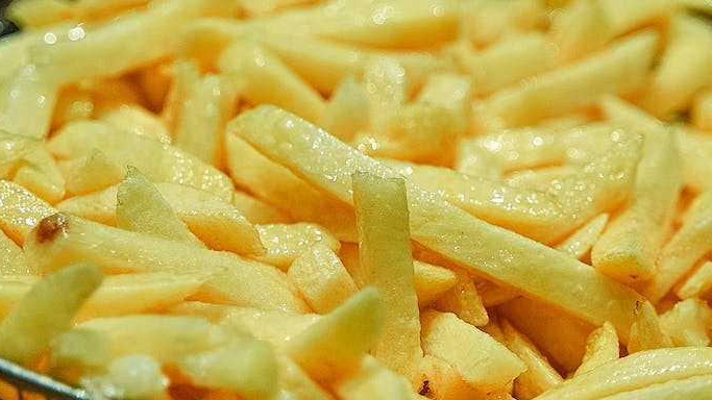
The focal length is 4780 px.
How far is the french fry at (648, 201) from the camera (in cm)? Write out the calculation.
Edge pixels: (672, 129), (610, 276)
Physical span ≈ 3.2 cm
Span in the image = √((672 - 610)² + (276 - 129)²) = 160 px
Depth = focal length × physical span / span in the image = 4780 × 3.2 / 160 = 95.6 cm
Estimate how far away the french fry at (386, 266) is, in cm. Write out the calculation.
Edge pixels: (377, 174), (396, 372)
Physical span ≈ 3.8 cm
Span in the image = √((396 - 377)² + (372 - 174)²) = 199 px
Depth = focal length × physical span / span in the image = 4780 × 3.8 / 199 = 91.3 cm
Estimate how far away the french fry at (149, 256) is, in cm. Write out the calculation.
Edge pixels: (26, 239), (292, 286)
Physical span ≈ 5.1 cm
Span in the image = √((292 - 26)² + (286 - 239)²) = 270 px
Depth = focal length × physical span / span in the image = 4780 × 5.1 / 270 = 90.3 cm
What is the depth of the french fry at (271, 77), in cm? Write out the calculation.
Edge pixels: (226, 46), (317, 125)
Physical span ≈ 2.5 cm
Span in the image = √((317 - 226)² + (125 - 46)²) = 121 px
Depth = focal length × physical span / span in the image = 4780 × 2.5 / 121 = 98.8 cm
